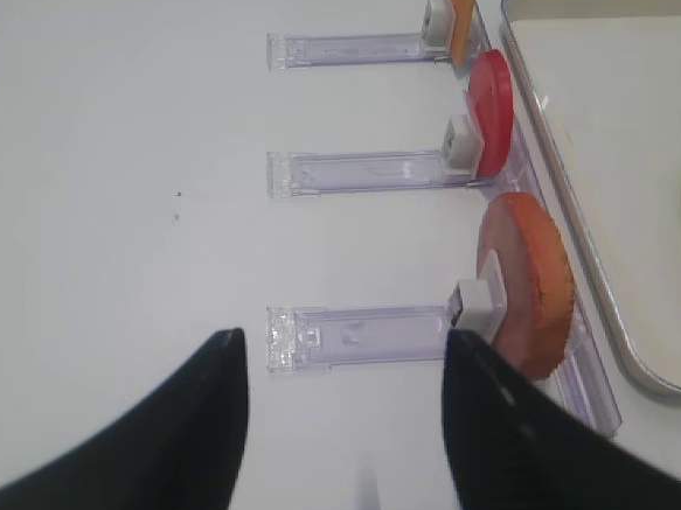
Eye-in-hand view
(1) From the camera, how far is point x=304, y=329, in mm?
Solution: 345mm.
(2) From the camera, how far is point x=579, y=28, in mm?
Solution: 500mm.
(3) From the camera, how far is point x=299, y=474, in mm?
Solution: 303mm.
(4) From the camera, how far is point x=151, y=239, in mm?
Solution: 379mm.
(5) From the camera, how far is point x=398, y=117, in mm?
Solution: 440mm.
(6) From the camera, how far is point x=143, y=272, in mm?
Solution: 365mm.
